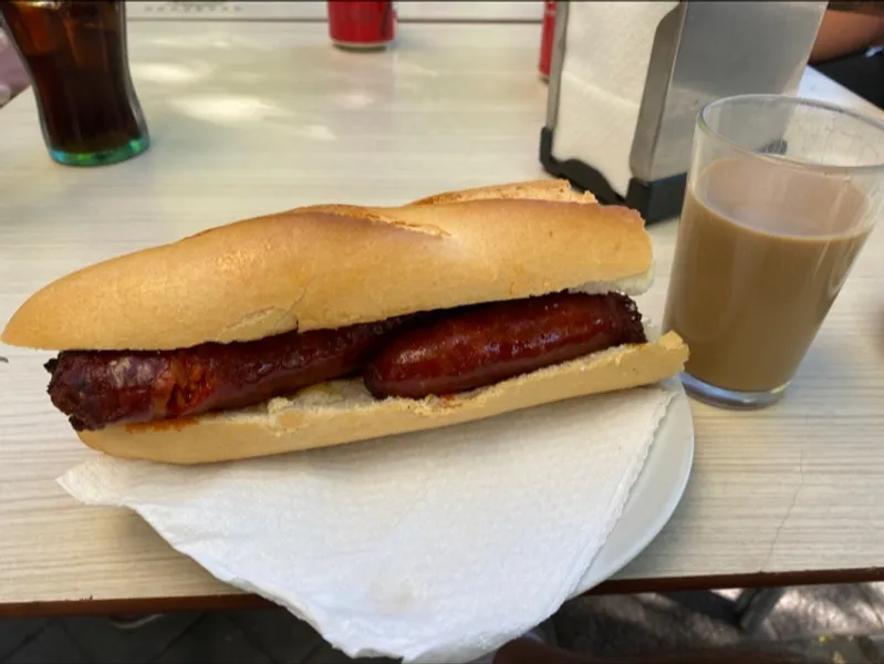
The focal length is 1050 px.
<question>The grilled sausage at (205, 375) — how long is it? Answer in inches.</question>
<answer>about 4.4 inches</answer>
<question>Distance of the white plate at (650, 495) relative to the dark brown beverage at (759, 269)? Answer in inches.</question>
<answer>about 3.4 inches</answer>
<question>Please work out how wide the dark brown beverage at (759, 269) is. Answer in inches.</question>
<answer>about 2.2 inches</answer>
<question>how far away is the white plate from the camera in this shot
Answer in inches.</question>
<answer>about 12.7 inches</answer>
